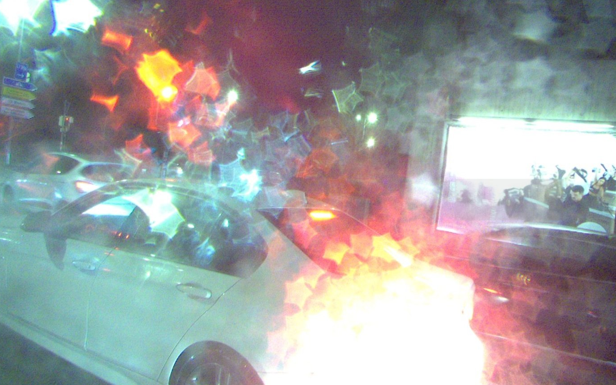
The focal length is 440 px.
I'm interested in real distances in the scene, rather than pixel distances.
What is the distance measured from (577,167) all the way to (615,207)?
1.04 meters

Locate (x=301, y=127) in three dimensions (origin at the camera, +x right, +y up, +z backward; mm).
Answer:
(-408, 4182, -29658)

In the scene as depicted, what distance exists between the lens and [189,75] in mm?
61938

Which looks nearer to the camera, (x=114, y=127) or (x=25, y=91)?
(x=25, y=91)

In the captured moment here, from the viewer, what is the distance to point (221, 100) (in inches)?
2929

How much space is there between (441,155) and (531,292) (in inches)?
281

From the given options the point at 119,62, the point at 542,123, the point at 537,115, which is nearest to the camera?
the point at 542,123

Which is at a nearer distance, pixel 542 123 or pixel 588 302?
pixel 588 302

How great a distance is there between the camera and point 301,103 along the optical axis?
28.8 meters

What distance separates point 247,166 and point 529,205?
6291cm

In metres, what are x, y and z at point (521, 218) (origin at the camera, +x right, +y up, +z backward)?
(4.81, -0.55, -9.93)

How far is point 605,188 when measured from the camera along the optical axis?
29.9 ft

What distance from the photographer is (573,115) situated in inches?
377

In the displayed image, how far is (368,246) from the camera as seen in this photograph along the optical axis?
311 cm

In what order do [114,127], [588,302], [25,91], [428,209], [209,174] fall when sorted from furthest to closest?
[209,174]
[114,127]
[25,91]
[428,209]
[588,302]

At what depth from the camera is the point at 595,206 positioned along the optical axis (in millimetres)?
9200

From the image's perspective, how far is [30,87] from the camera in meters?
25.0

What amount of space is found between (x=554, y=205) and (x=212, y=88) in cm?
7521

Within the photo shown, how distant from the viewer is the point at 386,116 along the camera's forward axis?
3566 cm

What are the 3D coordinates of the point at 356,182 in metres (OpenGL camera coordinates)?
(1.74, 0.34, -15.92)

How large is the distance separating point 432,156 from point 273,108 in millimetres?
19178

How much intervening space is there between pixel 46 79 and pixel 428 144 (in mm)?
23576

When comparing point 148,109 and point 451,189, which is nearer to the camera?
point 451,189
